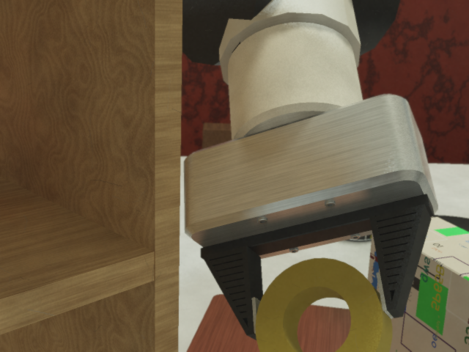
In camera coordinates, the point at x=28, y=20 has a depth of 269 mm.
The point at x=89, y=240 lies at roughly 237 mm from the camera.
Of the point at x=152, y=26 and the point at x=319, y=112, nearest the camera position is the point at x=152, y=26.
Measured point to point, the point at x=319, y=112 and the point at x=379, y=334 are 109 mm apart.
